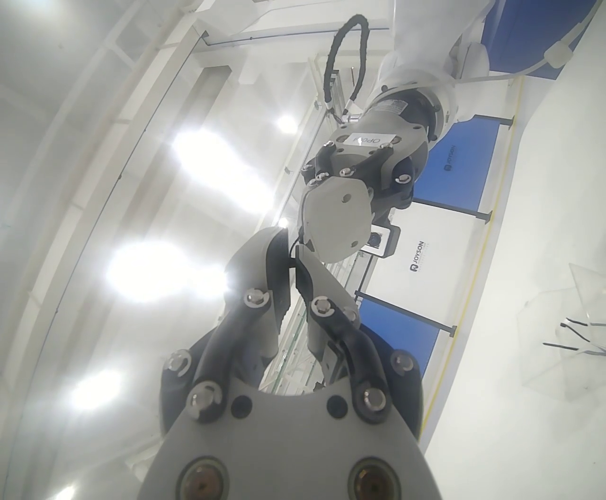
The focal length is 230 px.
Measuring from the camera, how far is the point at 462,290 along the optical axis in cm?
262.6

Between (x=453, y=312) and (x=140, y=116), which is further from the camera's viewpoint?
(x=140, y=116)

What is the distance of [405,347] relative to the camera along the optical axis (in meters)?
2.664

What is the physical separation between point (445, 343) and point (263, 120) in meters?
6.116

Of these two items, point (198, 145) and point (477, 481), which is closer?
point (477, 481)

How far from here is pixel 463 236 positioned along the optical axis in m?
2.743

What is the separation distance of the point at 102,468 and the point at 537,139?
835.0 centimetres

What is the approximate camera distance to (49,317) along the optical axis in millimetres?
4307

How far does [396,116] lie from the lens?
170mm

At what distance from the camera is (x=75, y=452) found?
14.185 ft

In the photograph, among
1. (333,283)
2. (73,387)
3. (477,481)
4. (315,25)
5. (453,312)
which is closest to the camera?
(333,283)

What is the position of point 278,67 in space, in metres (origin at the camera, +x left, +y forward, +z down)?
(0.407, 5.568, -4.608)

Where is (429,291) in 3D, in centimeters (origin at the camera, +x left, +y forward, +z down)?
(-165.3, 272.7, 51.9)

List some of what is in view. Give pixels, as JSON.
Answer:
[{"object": "clear plastic holder", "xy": [567, 293]}]

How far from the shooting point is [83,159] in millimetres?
4813

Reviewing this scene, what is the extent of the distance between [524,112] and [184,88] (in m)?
6.991

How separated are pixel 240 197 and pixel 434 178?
14.102 feet

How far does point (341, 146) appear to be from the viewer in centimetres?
17.1
